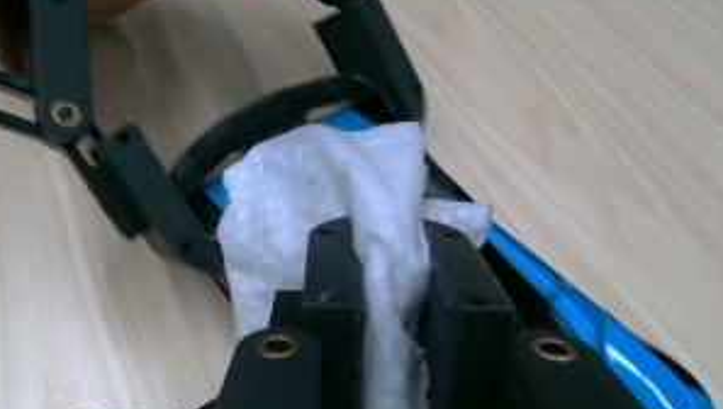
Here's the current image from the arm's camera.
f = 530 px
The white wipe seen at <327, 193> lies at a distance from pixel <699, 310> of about 13 centimeters.
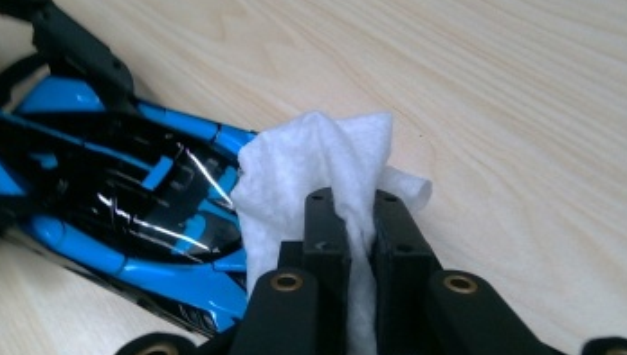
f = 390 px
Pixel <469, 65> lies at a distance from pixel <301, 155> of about 13 centimeters.
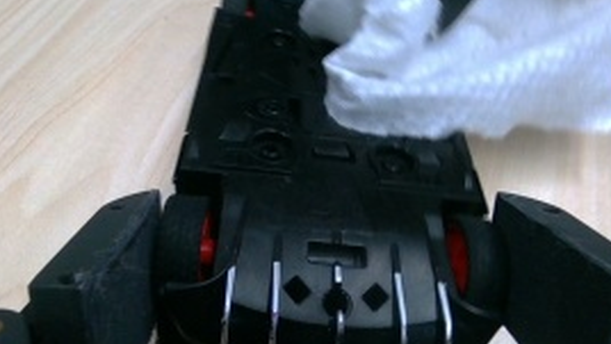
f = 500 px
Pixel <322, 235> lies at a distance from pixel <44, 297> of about 4 centimeters.
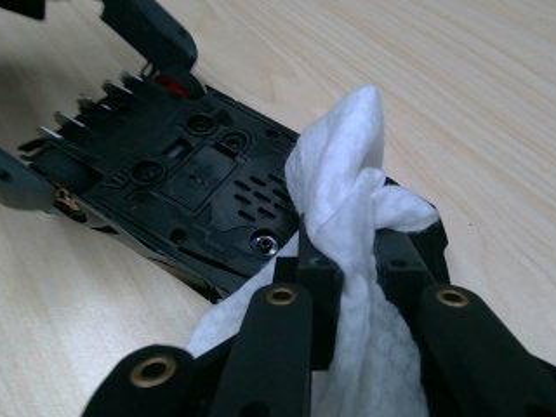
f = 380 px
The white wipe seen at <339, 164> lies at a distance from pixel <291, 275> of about 3 centimeters.
